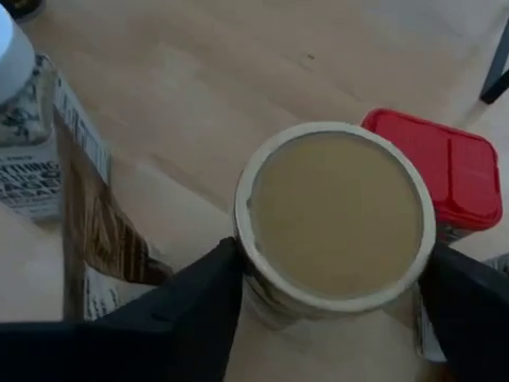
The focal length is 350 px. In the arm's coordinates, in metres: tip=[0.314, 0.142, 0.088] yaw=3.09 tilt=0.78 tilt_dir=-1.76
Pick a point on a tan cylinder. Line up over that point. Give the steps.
Tan cylinder: pixel (334, 216)
Spot straight below the gripper: (332, 250)
Gap right in the image ≈ -0.004 m
Gap up in the image ≈ 0.005 m
Image right, in the arm's axes = (cos(yaw), sin(yaw)) = (cos(3.09), sin(3.09)) = (-0.999, 0.052)
Image up, in the arm's axes = (-sin(yaw), cos(yaw)) = (-0.052, -0.999)
Move = gap right * image right + gap up * image up = -0.004 * (-0.999, 0.052) + 0.005 * (-0.052, -0.999) = (0.004, -0.005) m
Goal = tip + move = (0.314, 0.142) + (0.004, -0.005) = (0.318, 0.137) m
Distance to move = sqrt(0.004^2 + (-0.005)^2) = 0.006 m
Lined up already (within 0.02 m)? 0.006 < 0.02, so yes
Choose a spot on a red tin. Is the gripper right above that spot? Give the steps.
Red tin: pixel (444, 180)
Spot straight below the gripper: (332, 250)
Gap right in the image ≈ 0.054 m
Gap up in the image ≈ 0.037 m
Image right, in the arm's axes = (cos(yaw), sin(yaw)) = (cos(3.09), sin(3.09)) = (-0.999, 0.052)
Image up, in the arm's axes = (-sin(yaw), cos(yaw)) = (-0.052, -0.999)
Move = gap right * image right + gap up * image up = 0.054 * (-0.999, 0.052) + 0.037 * (-0.052, -0.999) = (-0.056, -0.034) m
Goal = tip + move = (0.314, 0.142) + (-0.056, -0.034) = (0.258, 0.108) m
Distance to move = sqrt((-0.056)^2 + (-0.034)^2) = 0.066 m
Lined up (within 0.02 m)? 0.066 >= 0.02, so no
